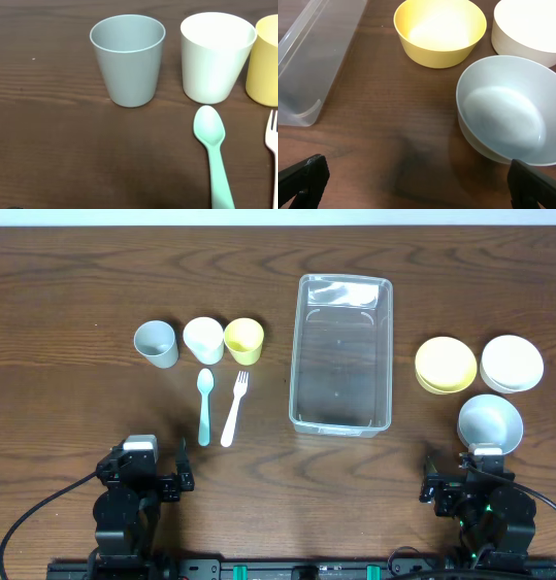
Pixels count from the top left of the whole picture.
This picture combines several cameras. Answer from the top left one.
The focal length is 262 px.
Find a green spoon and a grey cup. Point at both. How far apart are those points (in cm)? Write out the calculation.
Green spoon: at (220, 185), depth ≈ 23.4 cm
Grey cup: at (127, 59), depth ≈ 24.8 cm
Difference in the image plane ≈ 14.4 cm
Depth difference = 24.8 − 23.4 = 1.4 cm
Total distance = √(difference in the image plane² + depth difference²) = √(14.4² + 1.4²) = 14.5 cm
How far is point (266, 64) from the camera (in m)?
0.271
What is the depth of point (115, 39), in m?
0.299
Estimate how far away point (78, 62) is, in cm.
37.8
